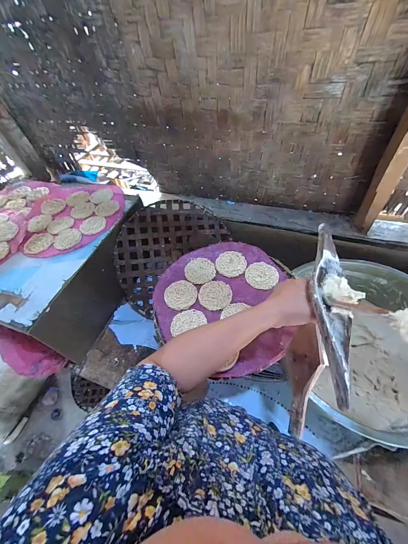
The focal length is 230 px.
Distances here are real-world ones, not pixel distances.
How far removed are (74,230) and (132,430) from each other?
647 millimetres

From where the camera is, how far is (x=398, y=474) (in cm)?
48.6

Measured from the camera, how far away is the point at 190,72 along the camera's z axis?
2.092 ft

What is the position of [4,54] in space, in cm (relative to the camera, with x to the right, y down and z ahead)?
(-68.9, -75.4, 78.9)

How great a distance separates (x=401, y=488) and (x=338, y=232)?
653 mm

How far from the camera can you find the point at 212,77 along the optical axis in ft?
2.065

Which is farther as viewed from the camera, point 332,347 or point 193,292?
point 193,292

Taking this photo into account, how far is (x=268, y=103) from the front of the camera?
64.2 centimetres

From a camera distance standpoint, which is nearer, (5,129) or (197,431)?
(197,431)

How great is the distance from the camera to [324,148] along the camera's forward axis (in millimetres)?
694

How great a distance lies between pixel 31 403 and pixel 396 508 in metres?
1.623

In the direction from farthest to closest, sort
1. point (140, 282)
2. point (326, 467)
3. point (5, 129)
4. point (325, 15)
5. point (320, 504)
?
1. point (5, 129)
2. point (140, 282)
3. point (325, 15)
4. point (326, 467)
5. point (320, 504)

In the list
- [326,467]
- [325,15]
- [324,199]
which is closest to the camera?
[326,467]

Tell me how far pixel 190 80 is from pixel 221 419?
0.813 meters

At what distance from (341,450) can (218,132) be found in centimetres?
91.9

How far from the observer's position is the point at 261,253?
622 millimetres

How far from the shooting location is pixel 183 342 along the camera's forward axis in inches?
13.92

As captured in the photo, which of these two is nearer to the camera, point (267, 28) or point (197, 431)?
point (197, 431)

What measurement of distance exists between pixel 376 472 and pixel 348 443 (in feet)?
0.198

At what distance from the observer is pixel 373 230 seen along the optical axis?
782 mm

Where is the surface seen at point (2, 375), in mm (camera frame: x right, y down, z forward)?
(-1024, 527, 1162)

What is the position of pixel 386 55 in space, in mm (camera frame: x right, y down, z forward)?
(394, -469, 510)

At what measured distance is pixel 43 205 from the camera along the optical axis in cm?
78.8
